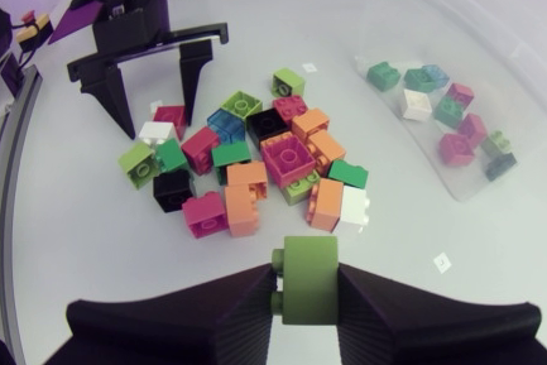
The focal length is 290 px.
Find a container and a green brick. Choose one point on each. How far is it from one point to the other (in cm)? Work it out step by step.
Container: pixel (521, 120), depth ≈ 16.6 cm
Green brick: pixel (308, 265), depth ≈ 9.5 cm
Gap in the image plane ≈ 17.7 cm
Depth gap = 16.6 - 9.5 = 7.1 cm
Distance = √(gap in the image plane² + depth gap²) = √(17.7² + 7.1²) = 19.1 cm
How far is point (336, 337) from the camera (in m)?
0.20
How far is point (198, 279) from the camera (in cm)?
21.0
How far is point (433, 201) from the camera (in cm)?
27.4
